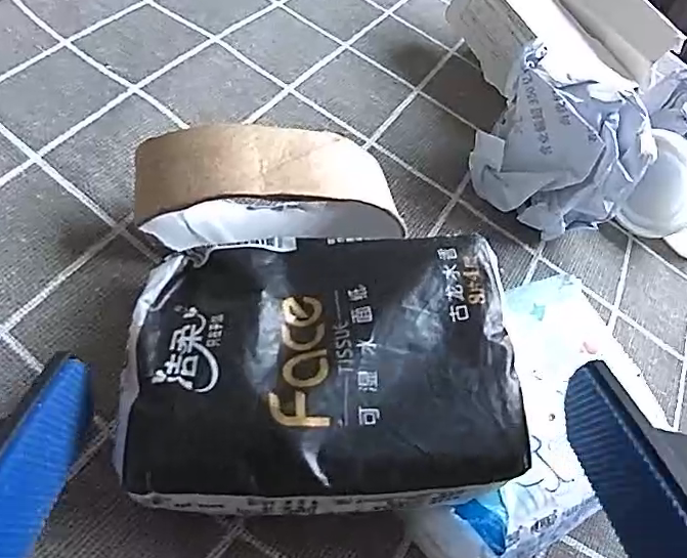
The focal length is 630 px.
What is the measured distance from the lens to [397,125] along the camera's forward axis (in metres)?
0.206

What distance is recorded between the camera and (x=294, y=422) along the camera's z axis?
0.105m

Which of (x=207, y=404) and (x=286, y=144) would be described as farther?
(x=286, y=144)

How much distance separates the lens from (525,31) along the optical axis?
0.694 ft

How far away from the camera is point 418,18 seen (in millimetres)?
253

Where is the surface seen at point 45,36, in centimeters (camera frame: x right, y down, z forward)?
(-9.6, -7.5, 17.4)

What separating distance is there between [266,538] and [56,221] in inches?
3.47

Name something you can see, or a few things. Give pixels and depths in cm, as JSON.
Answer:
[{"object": "cardboard roll", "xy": [259, 167], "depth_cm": 13.5}, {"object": "black tissue pack", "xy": [320, 372], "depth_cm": 11.0}, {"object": "round checked table", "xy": [3, 85], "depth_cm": 15.8}]

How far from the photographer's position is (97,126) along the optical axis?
16.1 centimetres

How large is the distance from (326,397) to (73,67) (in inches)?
5.19

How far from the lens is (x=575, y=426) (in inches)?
4.40

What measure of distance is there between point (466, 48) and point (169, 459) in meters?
0.214

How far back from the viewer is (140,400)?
0.343 feet

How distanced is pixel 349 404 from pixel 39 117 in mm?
118

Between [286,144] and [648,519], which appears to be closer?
[648,519]

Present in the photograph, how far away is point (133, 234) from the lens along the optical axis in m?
0.148

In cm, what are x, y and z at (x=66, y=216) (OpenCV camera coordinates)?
(-6.8, -1.4, 14.3)

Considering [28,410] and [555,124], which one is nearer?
[28,410]
